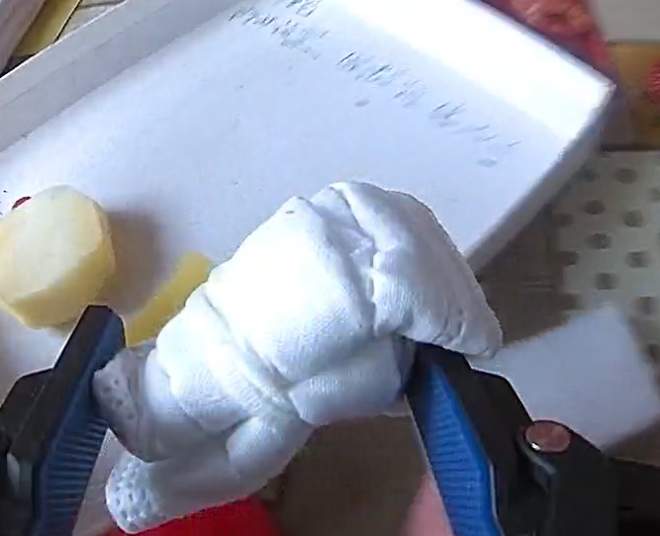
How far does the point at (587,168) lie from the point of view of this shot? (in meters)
0.278 meters

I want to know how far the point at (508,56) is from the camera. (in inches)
10.9 inches

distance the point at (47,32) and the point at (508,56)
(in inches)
13.2 inches

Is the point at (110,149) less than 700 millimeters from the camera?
Yes

